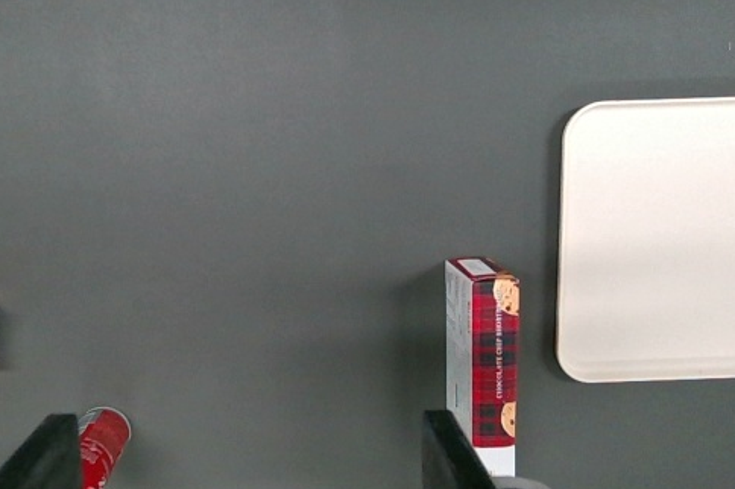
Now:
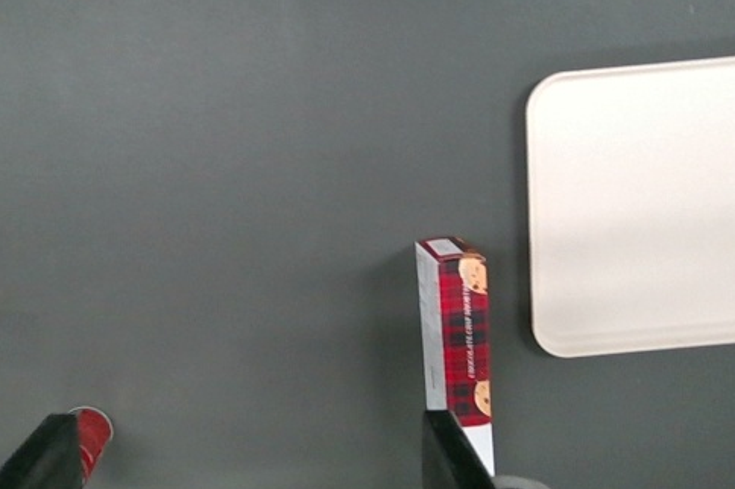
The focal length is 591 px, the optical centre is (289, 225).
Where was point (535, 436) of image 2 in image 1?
[552, 460]
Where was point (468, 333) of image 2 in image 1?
[498, 354]
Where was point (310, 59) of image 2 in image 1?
[352, 74]
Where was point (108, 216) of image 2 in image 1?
[142, 218]
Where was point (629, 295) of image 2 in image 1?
[654, 324]
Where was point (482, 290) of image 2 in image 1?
[514, 312]
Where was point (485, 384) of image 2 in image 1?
[511, 406]
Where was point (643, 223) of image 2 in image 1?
[671, 254]
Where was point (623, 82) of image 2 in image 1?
[659, 114]
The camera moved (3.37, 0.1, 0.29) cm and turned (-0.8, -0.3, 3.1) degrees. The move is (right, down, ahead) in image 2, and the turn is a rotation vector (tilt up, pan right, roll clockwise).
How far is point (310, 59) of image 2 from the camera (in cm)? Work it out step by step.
In image 1: (352, 74)
Lens distortion: small
With the camera's turn undone = (352, 74) rotated by (0.8, 0.3, -3.1) degrees = (347, 62)
Parallax in x = 347 - 310 = 37 px
Pixels from centre = 347 - 289 = 58 px
Depth = (focal length * move right - pixels from centre * move ahead) / parallax = (591 * 3.37 - 58 * 0.29) / 37 = (1991.67 - 16.82) / 37 = 1974.85 / 37 = 53.4 cm
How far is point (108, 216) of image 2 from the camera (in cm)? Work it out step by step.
In image 1: (142, 218)
Lens distortion: small
With the camera's turn undone = (142, 218) rotated by (0.8, 0.3, -3.1) degrees = (145, 218)
Parallax in x = 145 - 108 = 37 px
Pixels from centre = 145 - 289 = -144 px
Depth = (focal length * move right - pixels from centre * move ahead) / parallax = (591 * 3.37 - (-144) * 0.29) / 37 = (1991.67 - (-41.76)) / 37 = 2033.43 / 37 = 55.0 cm
